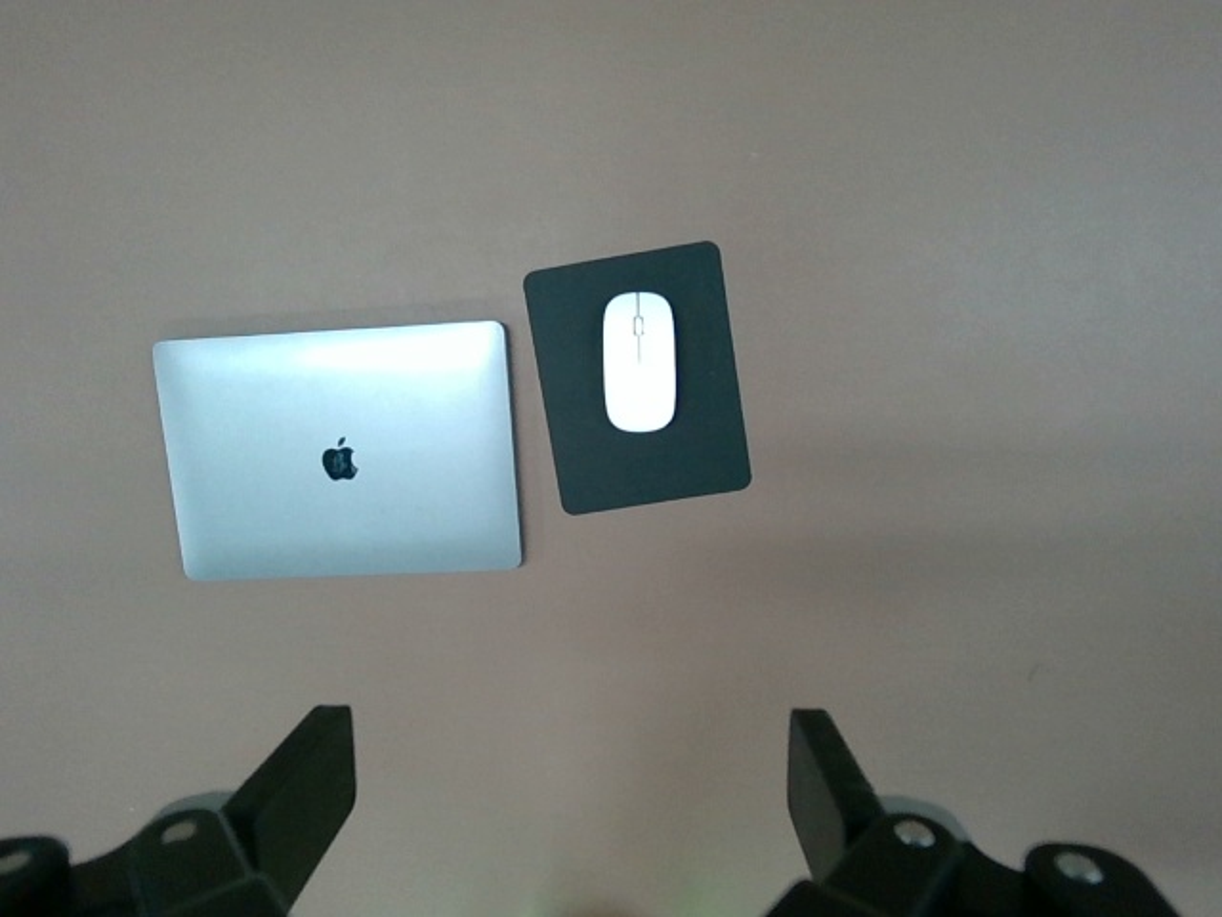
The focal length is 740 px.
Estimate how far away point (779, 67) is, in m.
0.583
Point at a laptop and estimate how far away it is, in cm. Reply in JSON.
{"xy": [333, 453], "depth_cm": 63.2}
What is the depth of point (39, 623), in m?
0.672
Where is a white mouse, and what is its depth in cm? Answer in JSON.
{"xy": [638, 319], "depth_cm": 59.8}
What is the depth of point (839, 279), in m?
0.605
